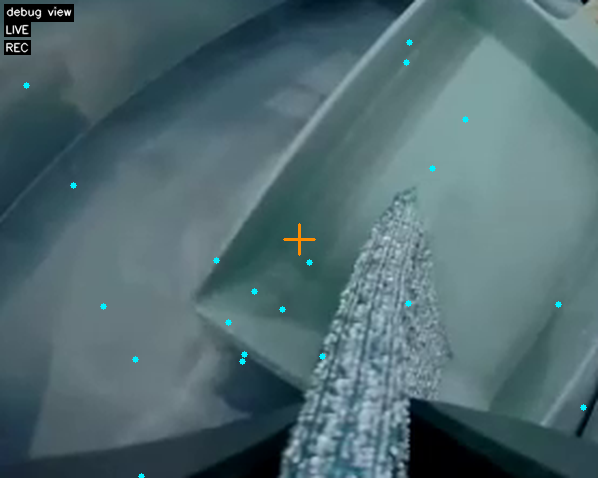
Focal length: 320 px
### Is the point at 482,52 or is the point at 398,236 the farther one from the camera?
the point at 482,52

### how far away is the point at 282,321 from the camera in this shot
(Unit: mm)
134 millimetres

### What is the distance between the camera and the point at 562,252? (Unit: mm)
132 millimetres

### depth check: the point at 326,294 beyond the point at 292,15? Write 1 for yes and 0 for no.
0

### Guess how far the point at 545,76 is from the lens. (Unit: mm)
128 millimetres

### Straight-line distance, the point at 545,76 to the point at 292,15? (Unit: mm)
162 millimetres

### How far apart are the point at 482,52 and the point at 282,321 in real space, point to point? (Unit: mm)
165 millimetres

